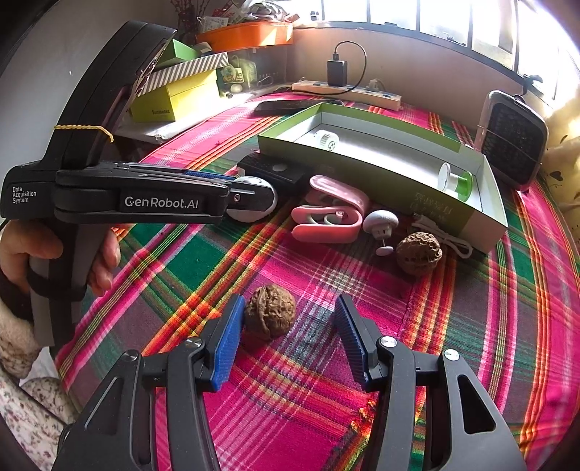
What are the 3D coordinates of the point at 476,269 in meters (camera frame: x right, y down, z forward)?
(0.151, 0.021, 0.131)

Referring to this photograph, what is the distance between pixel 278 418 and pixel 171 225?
17.3 centimetres

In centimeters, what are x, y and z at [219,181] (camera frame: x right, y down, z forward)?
(-3.9, -3.4, 11.7)

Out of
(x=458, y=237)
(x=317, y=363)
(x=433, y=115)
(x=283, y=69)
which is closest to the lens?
(x=317, y=363)

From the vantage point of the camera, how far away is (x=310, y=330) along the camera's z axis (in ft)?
0.389

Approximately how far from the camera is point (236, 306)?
0.345 ft

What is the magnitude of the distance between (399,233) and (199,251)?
0.154m

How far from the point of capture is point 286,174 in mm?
177

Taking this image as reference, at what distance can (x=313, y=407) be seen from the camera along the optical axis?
90mm

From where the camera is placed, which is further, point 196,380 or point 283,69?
point 283,69

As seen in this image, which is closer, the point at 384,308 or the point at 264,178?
the point at 384,308

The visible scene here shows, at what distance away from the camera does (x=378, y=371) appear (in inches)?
2.57

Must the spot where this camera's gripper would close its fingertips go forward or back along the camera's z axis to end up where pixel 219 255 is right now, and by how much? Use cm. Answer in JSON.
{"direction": "forward", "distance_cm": 2.7}

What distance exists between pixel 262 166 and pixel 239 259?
0.087 metres

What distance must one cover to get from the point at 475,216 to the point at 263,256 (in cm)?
16.5

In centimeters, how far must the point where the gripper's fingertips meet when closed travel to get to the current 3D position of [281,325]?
2.6

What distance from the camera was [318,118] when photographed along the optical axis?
0.923 feet

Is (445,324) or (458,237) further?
(458,237)

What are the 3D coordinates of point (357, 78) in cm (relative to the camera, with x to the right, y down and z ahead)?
(19.6, -46.5, 48.4)

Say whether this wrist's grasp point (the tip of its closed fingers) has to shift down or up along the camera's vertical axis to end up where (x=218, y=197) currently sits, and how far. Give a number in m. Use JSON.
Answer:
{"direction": "up", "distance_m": 0.058}

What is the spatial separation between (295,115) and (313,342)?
23.9 centimetres

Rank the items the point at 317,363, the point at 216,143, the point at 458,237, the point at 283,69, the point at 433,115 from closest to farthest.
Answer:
the point at 317,363 → the point at 458,237 → the point at 216,143 → the point at 433,115 → the point at 283,69

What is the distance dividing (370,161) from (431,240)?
5.38 inches

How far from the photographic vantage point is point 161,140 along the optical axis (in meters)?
0.365

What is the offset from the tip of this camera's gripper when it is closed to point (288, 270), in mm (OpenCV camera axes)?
(-1, -18, 16)

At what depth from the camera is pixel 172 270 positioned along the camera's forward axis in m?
0.150

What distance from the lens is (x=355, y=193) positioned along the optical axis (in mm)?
157
